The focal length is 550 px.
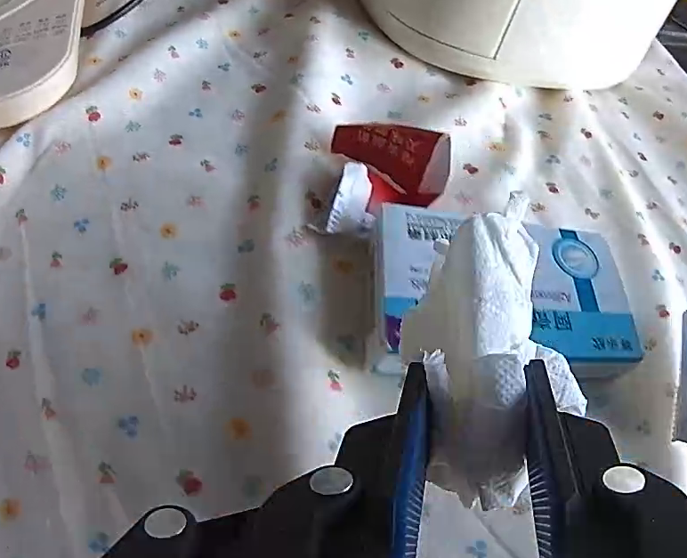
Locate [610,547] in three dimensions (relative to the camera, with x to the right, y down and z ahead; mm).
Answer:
(34, 38, 62)

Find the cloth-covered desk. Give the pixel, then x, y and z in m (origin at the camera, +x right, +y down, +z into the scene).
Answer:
[28,312], at (-0.123, 0.015, 0.186)

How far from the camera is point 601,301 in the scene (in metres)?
0.20

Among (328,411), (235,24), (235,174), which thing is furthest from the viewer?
(235,24)

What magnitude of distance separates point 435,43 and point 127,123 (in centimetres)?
17.3

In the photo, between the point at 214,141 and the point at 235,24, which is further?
the point at 235,24

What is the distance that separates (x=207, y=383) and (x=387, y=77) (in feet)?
0.65

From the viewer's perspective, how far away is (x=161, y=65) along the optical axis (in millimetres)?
266

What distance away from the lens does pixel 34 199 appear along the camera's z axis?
0.696ft

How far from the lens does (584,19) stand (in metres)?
0.27

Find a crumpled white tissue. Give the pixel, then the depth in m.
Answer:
(487, 312), 0.115 m

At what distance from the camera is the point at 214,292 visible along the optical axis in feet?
0.67

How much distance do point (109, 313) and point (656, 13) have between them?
346 millimetres

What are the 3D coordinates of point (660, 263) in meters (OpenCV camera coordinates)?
(0.159, -0.006, 0.243)

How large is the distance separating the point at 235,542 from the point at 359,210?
165 millimetres

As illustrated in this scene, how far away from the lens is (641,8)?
0.27 meters

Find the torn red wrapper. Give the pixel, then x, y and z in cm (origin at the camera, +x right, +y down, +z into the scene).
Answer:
(398,161), at (2.3, -5.1, 23.4)

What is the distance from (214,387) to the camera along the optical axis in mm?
184

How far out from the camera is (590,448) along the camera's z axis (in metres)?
0.08

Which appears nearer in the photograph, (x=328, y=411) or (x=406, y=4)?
(x=328, y=411)
